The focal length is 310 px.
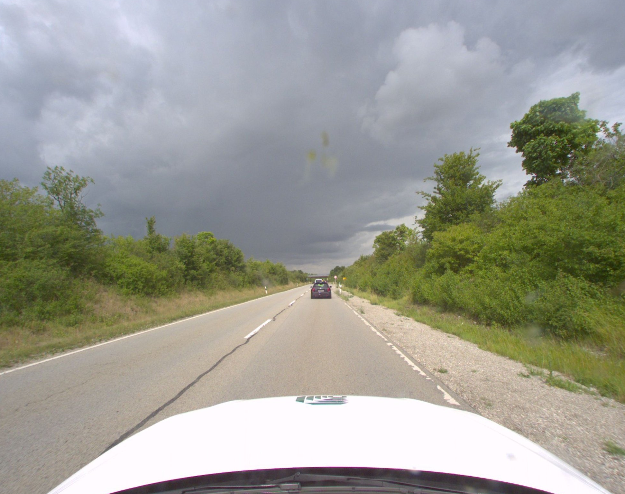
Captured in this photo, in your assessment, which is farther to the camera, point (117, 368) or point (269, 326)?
point (269, 326)

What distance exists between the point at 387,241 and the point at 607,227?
130 feet

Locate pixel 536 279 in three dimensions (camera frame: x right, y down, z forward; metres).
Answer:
(6.23, 0.92, 8.54)

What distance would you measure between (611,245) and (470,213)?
15418 millimetres

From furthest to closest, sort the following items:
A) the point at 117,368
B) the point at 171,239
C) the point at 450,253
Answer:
the point at 171,239, the point at 450,253, the point at 117,368

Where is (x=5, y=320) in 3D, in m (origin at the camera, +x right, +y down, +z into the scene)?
(-9.53, 2.27, 9.65)

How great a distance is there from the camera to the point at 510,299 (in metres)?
9.29

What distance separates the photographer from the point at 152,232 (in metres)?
25.5

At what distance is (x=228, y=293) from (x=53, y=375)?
28584 millimetres

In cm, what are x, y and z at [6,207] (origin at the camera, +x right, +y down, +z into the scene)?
(-1236, -151, 1304)

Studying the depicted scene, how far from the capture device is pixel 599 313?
20.6 ft

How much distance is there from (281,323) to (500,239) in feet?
29.0

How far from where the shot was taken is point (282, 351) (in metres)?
6.72

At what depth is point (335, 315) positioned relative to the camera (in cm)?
1354

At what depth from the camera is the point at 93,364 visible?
582 cm

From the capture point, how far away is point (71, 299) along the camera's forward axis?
1242 cm

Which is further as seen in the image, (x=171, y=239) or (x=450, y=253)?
(x=171, y=239)

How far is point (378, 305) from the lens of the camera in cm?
2086

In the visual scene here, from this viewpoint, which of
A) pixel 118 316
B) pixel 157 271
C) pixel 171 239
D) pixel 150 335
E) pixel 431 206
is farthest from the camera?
pixel 171 239

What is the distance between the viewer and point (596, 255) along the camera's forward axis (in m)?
7.17

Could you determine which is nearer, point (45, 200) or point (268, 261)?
point (45, 200)

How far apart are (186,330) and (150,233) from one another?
18.2m

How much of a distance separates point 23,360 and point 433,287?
15.4m
